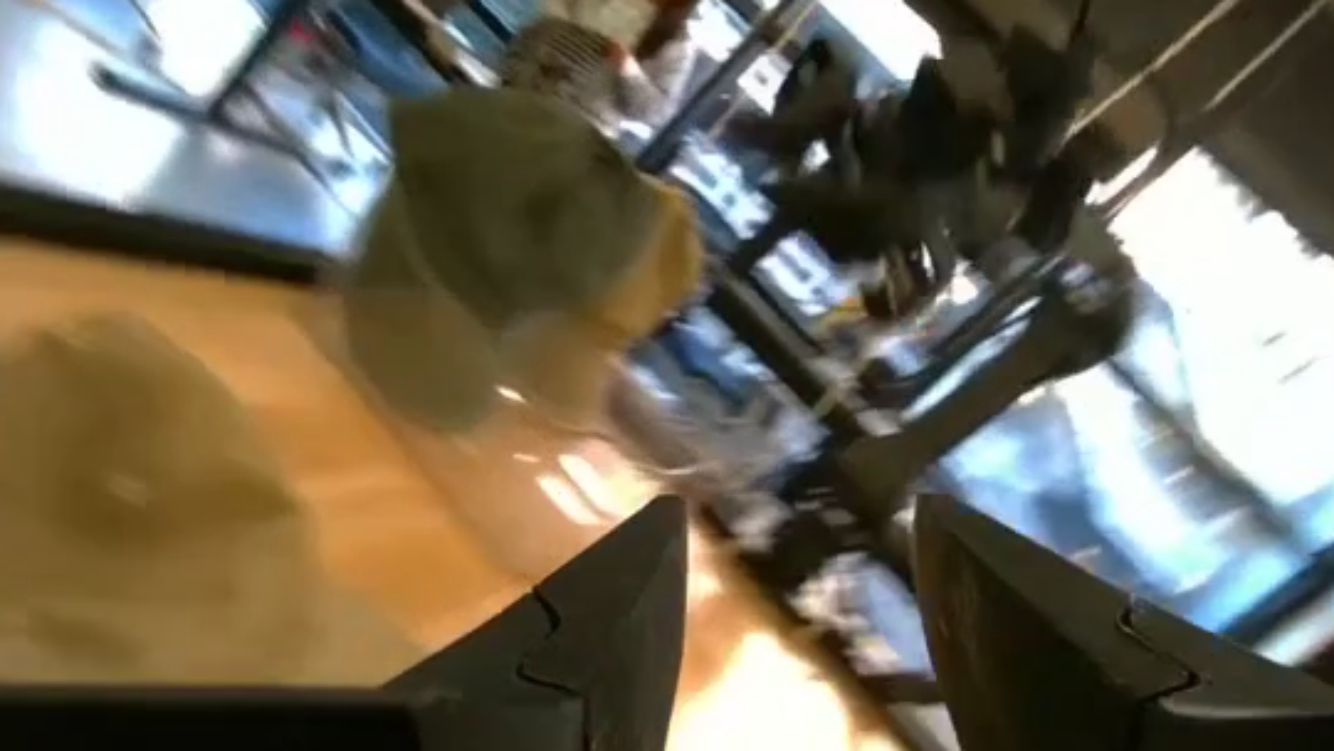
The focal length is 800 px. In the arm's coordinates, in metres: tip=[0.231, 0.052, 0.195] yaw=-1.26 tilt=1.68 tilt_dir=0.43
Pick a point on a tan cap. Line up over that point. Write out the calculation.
Tan cap: at (527, 235)
Going straight down, the gripper lands: below the picture
Offset right in the picture ≈ -0.107 m
Offset up in the picture ≈ 0.366 m
Picture right, in the arm's axes = (cos(yaw), sin(yaw)) = (cos(-1.26), sin(-1.26)) = (0.306, -0.952)
Picture up, in the arm's axes = (-sin(yaw), cos(yaw)) = (0.952, 0.306)
Move = offset right × picture right + offset up × picture up = -0.107 × (0.306, -0.952) + 0.366 × (0.952, 0.306) = (0.316, 0.214) m
New position = tip + move = (0.231, 0.052) + (0.316, 0.214) = (0.547, 0.266) m
Length of the move = √(0.316² + 0.214²) = 0.382 m
Lined up before moving (within 0.02 m)? 0.382 ≥ 0.02, so no
